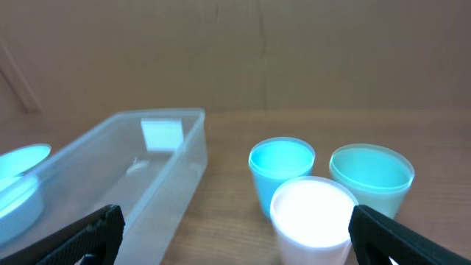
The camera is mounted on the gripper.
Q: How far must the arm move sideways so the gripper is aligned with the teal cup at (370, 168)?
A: Right by 0.16 metres
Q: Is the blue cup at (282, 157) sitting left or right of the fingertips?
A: Right
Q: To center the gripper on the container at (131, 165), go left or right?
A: Left
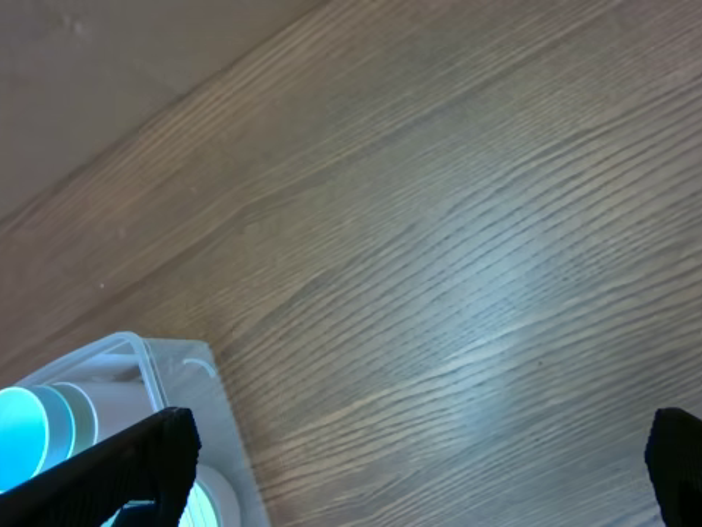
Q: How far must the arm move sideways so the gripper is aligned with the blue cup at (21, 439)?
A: Left by 0.31 metres
